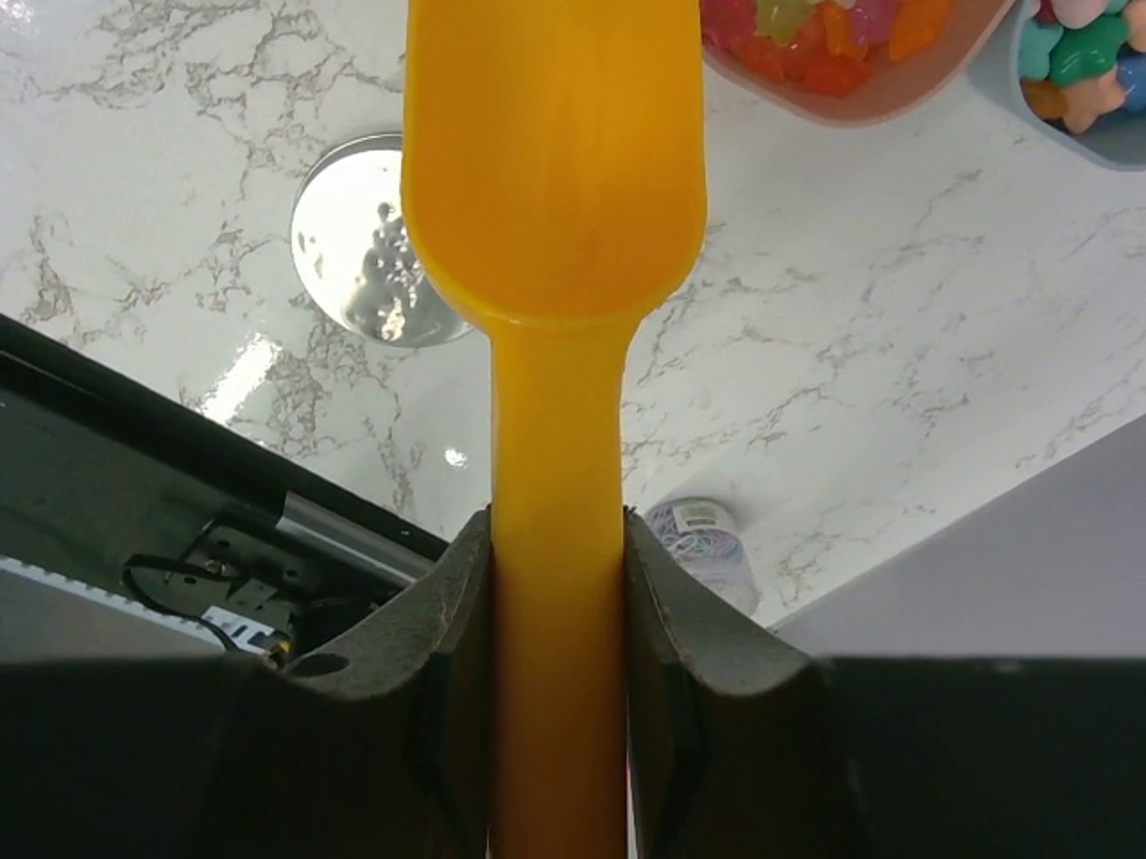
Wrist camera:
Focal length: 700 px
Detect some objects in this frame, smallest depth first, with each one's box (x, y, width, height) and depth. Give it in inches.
1. pink bowl: [706, 0, 309, 127], 8.8 in
2. orange plastic toy: [802, 57, 70, 40], 9.1 in
3. gray bowl: [969, 0, 177, 172], 9.4 in
4. orange plastic toy: [1021, 81, 46, 39], 9.4 in
5. round silver lid: [290, 134, 181, 213], 10.6 in
6. clear plastic bottle: [645, 498, 114, 118], 14.7 in

